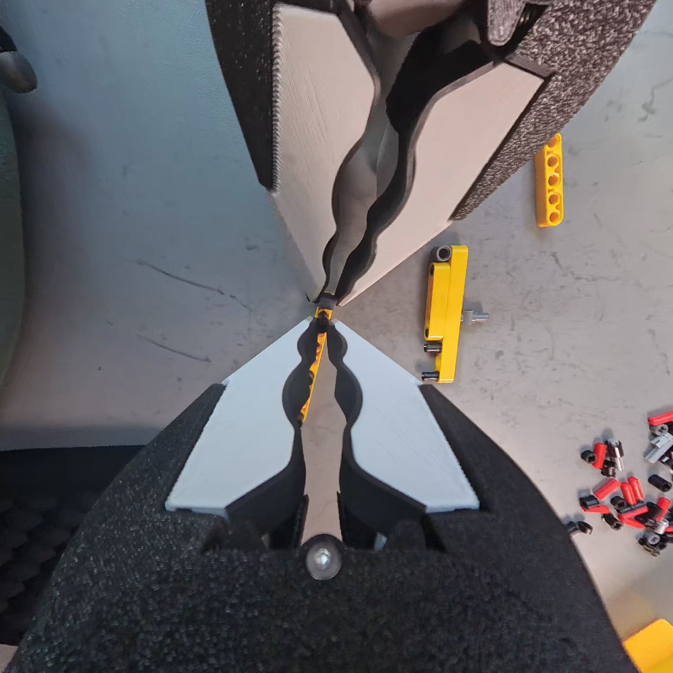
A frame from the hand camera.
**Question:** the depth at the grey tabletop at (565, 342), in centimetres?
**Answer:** About 18.2 cm.

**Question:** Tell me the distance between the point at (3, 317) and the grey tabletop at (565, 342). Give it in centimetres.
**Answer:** It comes to 27.2 cm.

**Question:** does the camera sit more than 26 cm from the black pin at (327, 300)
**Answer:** No.

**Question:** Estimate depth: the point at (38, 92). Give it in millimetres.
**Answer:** 137 mm from the camera.

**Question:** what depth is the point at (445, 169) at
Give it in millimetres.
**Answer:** It's 98 mm away.

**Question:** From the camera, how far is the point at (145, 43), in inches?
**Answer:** Somewhere near 5.4 in.

